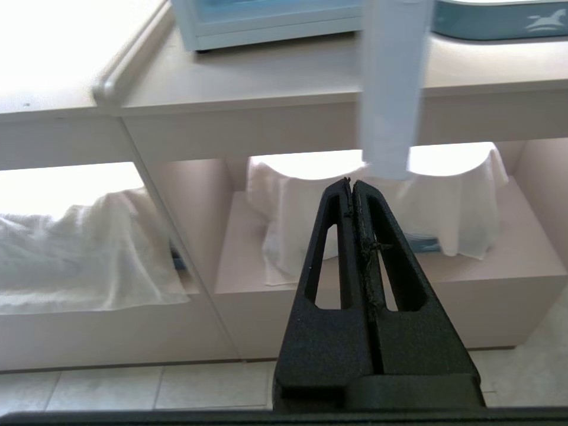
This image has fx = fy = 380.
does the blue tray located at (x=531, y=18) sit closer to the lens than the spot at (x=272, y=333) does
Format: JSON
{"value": true}

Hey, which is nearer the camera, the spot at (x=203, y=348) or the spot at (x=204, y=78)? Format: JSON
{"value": "spot at (x=204, y=78)"}

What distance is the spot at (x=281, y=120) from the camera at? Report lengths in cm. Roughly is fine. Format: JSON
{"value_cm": 55}

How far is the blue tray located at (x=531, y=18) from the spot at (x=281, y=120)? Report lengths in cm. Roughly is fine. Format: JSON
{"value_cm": 41}

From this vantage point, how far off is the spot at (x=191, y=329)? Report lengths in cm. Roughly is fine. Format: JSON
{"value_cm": 103}

